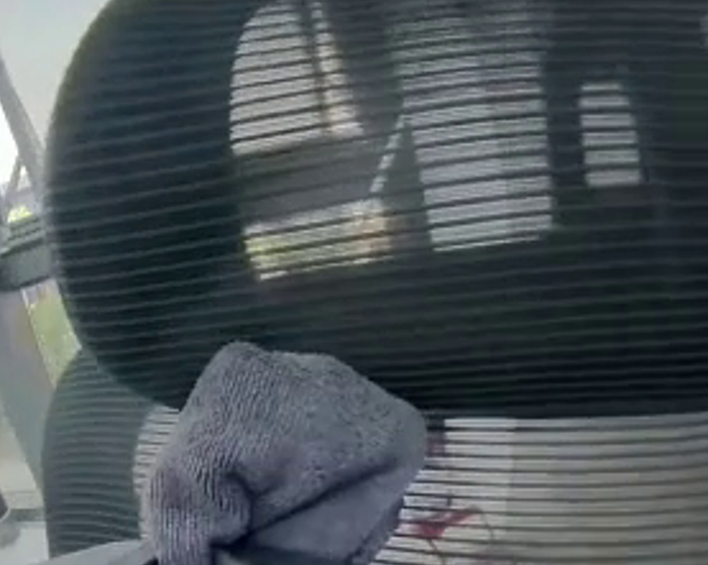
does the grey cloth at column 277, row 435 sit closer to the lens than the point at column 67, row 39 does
yes

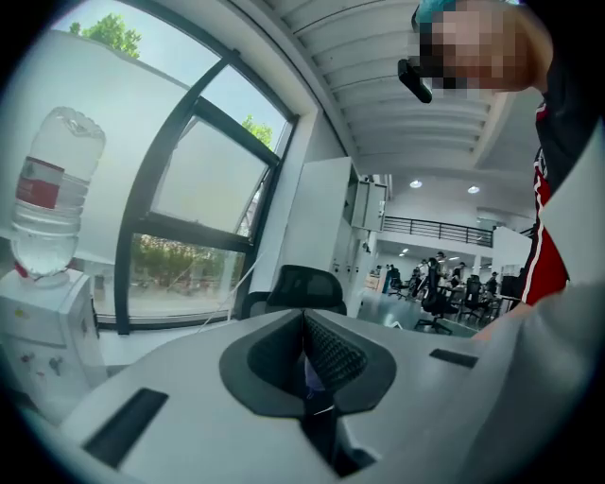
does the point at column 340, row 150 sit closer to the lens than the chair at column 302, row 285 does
no

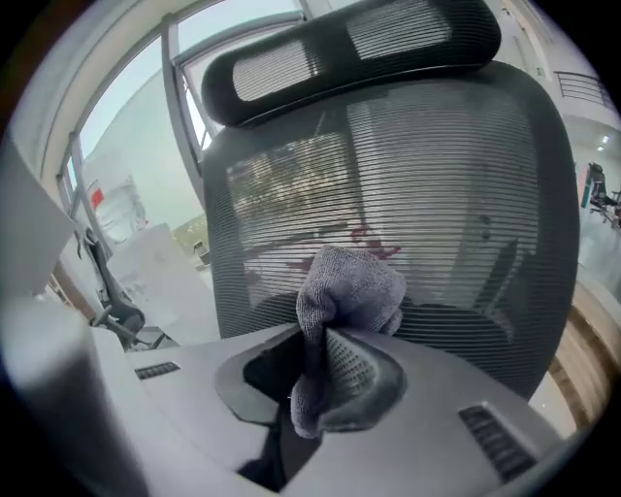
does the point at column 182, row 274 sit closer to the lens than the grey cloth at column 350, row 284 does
no

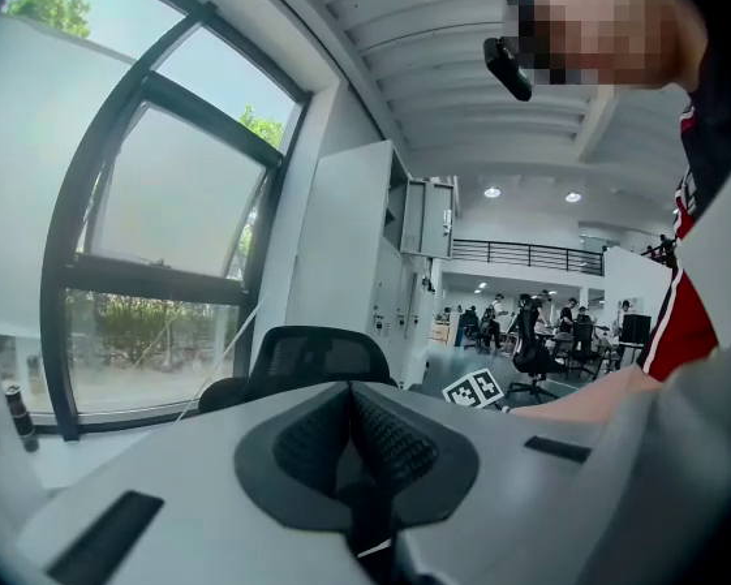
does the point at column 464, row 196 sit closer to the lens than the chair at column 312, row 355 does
no

